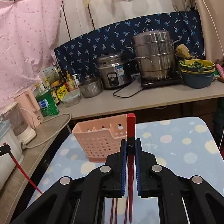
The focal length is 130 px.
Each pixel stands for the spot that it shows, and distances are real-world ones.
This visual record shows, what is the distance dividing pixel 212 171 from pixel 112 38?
1.17 m

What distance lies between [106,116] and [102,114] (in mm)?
31

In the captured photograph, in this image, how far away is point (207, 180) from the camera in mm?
249

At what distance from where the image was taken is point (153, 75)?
790 millimetres

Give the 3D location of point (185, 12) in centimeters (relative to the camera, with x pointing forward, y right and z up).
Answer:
(73.5, 59.1, 86.9)

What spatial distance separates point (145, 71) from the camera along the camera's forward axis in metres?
0.81

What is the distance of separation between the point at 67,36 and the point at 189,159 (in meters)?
1.47

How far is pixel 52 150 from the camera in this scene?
0.64 m

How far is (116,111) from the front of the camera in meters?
0.70

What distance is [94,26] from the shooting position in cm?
108.7

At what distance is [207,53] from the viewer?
773 mm

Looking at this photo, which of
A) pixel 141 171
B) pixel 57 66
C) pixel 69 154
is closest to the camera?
pixel 141 171

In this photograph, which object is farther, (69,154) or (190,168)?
(69,154)

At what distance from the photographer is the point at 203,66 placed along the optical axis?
1.895 feet

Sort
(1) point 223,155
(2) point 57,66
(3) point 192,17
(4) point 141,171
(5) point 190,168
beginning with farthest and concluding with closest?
(2) point 57,66
(1) point 223,155
(3) point 192,17
(5) point 190,168
(4) point 141,171

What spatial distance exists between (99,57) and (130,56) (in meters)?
0.32

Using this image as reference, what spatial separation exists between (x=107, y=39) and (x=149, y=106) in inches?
30.29

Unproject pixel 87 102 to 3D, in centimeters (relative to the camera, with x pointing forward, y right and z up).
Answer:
(91.5, -17.3, 6.4)

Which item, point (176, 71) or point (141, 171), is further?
point (176, 71)

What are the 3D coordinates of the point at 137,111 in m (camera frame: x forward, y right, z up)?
(0.737, 0.145, 0.002)

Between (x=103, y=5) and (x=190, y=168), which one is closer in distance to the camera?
(x=190, y=168)

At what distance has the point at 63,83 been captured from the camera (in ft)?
3.76

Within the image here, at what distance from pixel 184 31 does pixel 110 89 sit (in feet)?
2.65
